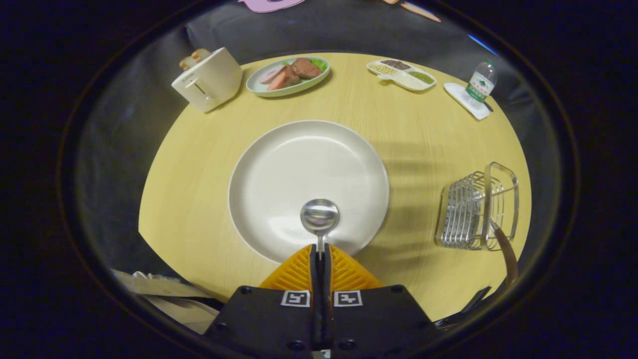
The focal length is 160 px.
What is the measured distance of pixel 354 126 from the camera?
0.823 ft

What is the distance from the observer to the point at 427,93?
0.840ft

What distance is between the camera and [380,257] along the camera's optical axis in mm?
185

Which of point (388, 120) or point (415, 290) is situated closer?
point (415, 290)

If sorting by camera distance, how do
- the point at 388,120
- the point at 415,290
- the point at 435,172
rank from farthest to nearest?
the point at 388,120 → the point at 435,172 → the point at 415,290

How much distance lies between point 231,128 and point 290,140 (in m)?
0.169

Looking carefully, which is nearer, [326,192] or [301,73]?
[326,192]

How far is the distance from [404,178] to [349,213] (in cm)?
10.0

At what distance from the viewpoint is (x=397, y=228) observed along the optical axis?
0.193 m

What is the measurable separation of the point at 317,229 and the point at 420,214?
0.467 feet

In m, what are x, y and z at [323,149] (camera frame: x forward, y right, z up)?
(0.227, 0.001, 0.060)

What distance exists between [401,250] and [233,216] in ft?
0.757

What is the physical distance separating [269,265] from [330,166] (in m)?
0.183

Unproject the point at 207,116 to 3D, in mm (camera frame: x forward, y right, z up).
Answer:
(331, -321, 222)

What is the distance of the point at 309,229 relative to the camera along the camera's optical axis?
0.615 ft

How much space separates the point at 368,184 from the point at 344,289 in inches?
5.98

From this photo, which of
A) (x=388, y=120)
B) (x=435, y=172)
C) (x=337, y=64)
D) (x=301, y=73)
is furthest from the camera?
(x=337, y=64)

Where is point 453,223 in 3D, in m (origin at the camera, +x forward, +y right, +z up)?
(0.147, 0.159, -0.053)

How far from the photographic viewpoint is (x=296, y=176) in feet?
0.730

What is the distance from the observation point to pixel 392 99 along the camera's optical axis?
10.27 inches

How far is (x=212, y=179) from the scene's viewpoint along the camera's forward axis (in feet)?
0.851

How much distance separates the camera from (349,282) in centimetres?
8.1

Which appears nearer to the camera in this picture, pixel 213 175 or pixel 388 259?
pixel 388 259
